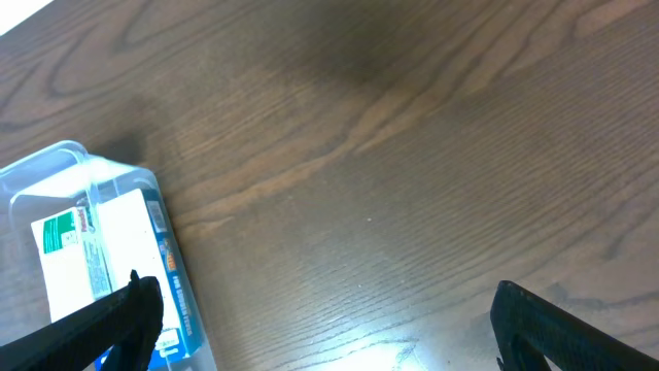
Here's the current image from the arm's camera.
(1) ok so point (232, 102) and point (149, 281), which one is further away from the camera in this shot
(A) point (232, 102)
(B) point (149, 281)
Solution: (A) point (232, 102)
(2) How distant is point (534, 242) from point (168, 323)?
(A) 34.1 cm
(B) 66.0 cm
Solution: (A) 34.1 cm
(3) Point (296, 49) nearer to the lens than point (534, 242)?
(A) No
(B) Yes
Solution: (A) No
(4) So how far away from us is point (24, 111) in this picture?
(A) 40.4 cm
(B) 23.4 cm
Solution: (A) 40.4 cm
